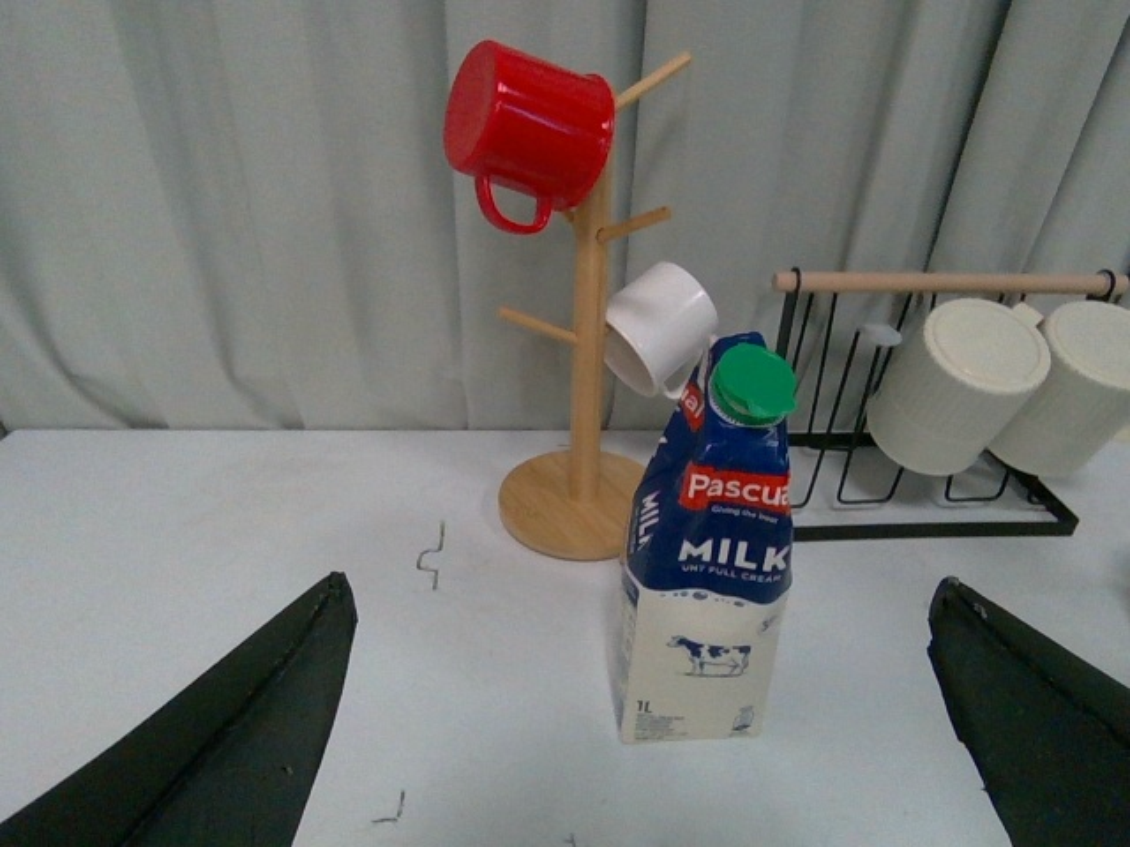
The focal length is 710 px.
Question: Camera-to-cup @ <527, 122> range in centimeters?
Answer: 34.8

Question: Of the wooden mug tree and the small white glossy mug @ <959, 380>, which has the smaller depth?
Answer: small white glossy mug

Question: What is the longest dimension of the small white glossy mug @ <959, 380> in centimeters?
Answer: 12.4

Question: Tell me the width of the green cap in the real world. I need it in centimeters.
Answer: 3.4

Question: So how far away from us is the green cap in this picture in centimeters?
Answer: 26.5

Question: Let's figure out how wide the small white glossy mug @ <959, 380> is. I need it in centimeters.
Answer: 7.6

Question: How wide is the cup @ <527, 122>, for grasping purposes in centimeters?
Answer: 9.1

